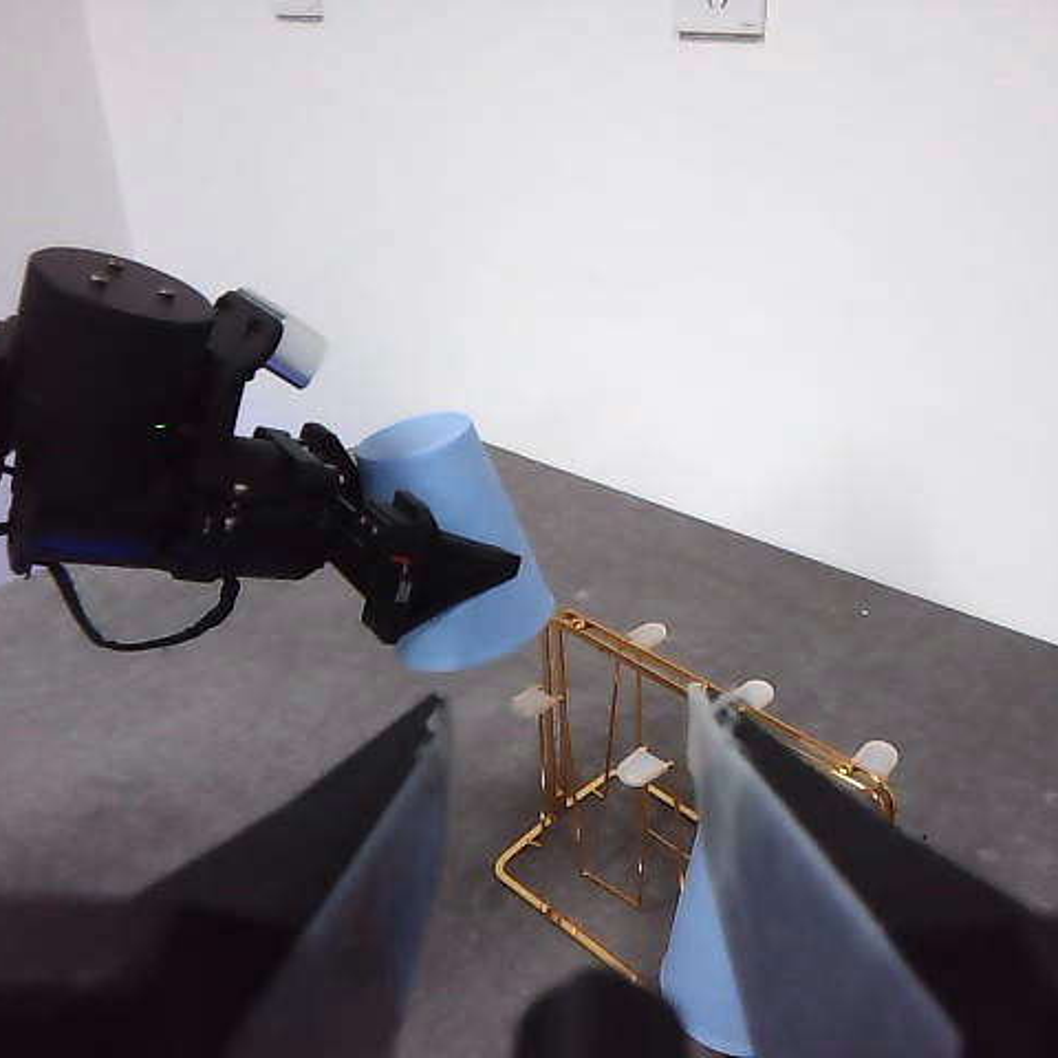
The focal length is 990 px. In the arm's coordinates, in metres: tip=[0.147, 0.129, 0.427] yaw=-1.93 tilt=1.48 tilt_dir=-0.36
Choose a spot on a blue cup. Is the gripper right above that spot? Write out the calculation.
Blue cup: pixel (430, 457)
Spot straight below the gripper: (569, 987)
Gap right in the picture ≈ -0.065 m
Gap up in the picture ≈ 0.295 m
Picture right, in the arm's axes = (cos(yaw), sin(yaw)) = (cos(-1.93), sin(-1.93)) = (-0.352, -0.936)
Picture up, in the arm's axes = (-sin(yaw), cos(yaw)) = (0.936, -0.352)
Move = gap right × picture right + gap up × picture up = -0.065 × (-0.352, -0.936) + 0.295 × (0.936, -0.352) = (0.299, -0.043) m
Target = tip + move = (0.147, 0.129) + (0.299, -0.043) = (0.446, 0.086) m
Length of the move = √(0.299² + (-0.043)²) = 0.302 m
Lined up (within 0.02 m)? 0.302 ≥ 0.02, so no
